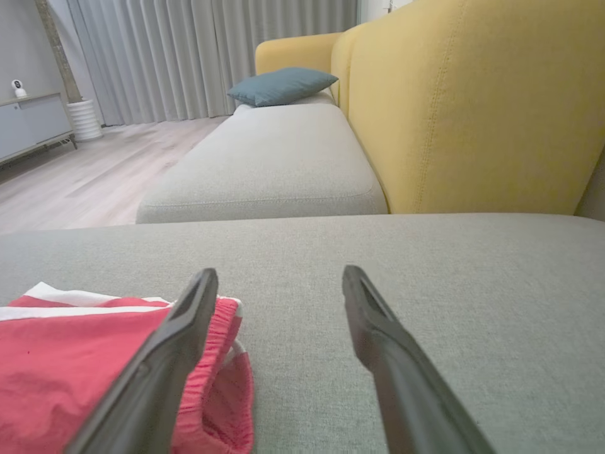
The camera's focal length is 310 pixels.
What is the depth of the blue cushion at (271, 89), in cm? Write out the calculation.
True size ~ 51.3 cm
Endpoints: (236, 99), (329, 74)
Apparent size = sqrt((329 - 236)**2 + (99 - 74)**2) = 96 px
Depth = focal length * true size / apparent size = 310 * 51.3 / 96 = 165.7 cm
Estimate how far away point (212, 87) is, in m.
3.469
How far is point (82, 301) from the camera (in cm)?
29.3
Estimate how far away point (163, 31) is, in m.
3.199
